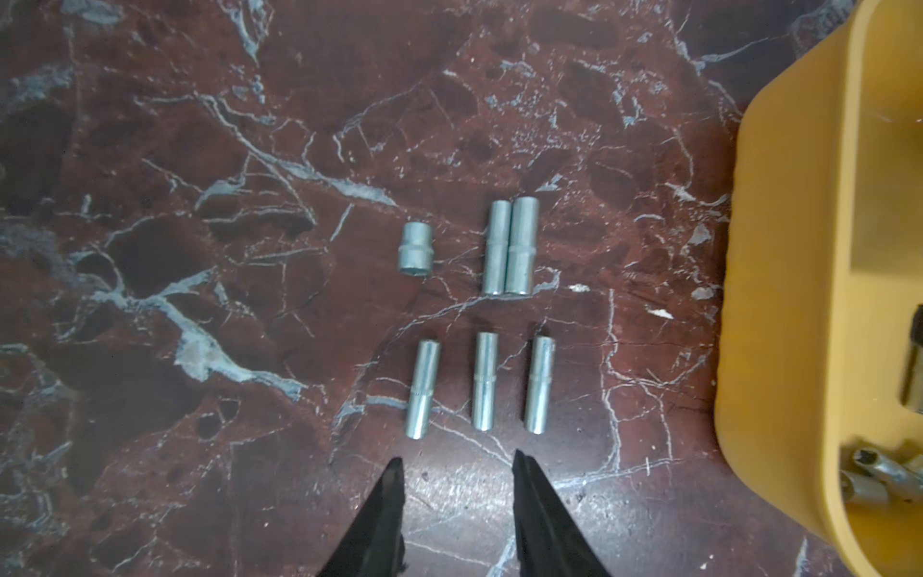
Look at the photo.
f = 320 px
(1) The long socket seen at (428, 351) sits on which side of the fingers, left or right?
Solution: Hmm, left.
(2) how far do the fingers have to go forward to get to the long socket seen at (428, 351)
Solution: About 70 mm, forward only.
